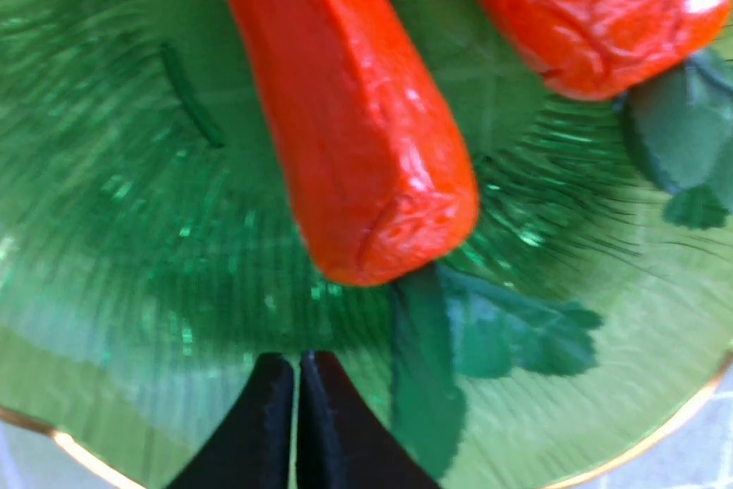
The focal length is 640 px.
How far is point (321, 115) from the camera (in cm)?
12.4
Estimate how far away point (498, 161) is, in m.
0.171
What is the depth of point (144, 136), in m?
0.152
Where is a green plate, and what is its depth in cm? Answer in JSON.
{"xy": [67, 251], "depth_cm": 15.3}
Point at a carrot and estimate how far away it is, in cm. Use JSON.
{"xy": [371, 151], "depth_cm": 12.1}
